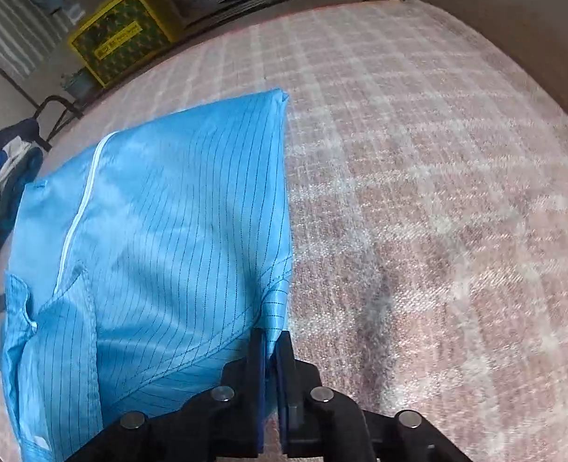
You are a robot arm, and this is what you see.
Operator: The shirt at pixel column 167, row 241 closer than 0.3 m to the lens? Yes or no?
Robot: Yes.
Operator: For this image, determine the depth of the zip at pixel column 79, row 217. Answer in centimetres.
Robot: Close to 18.1 cm.
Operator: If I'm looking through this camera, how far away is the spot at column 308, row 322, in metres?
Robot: It's 0.144 m away.
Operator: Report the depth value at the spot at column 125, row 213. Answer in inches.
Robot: The camera is 6.6 in from the spot at column 125, row 213.
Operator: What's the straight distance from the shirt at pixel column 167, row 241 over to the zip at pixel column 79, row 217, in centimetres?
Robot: approx 9.8 cm
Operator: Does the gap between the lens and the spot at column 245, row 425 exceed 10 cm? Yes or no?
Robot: No.
